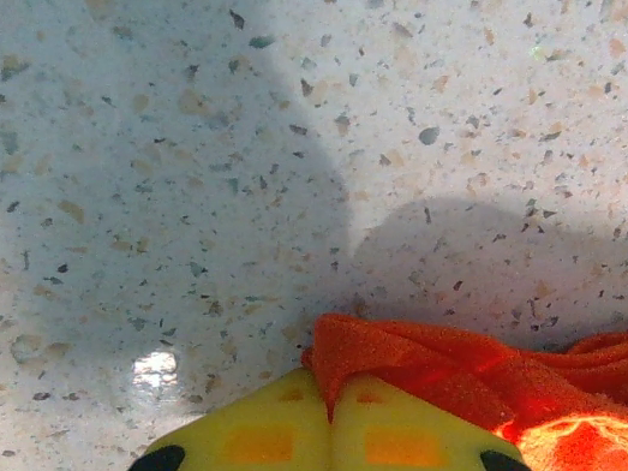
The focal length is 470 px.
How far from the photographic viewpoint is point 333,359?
8.2 cm

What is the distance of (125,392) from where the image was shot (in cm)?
8.8

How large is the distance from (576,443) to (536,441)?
0.041 feet

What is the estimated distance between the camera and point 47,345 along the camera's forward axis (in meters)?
0.081

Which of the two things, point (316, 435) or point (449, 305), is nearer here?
point (316, 435)

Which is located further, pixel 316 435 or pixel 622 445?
pixel 622 445

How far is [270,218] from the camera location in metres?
0.080

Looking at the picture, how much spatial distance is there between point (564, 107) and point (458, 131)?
0.021 metres

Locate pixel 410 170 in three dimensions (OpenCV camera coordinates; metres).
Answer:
(0.017, -0.011, 0.081)

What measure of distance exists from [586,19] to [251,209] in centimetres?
6.5

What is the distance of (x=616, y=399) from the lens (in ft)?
0.316

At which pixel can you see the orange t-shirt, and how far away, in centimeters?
[444, 379], 8.9 centimeters

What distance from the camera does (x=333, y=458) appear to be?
6.2 centimetres

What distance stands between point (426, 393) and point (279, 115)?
0.057 metres

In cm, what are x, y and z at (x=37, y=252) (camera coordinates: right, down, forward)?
(-4.4, 0.3, 7.5)

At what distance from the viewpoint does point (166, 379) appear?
0.290ft

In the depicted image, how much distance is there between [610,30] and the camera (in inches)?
3.08
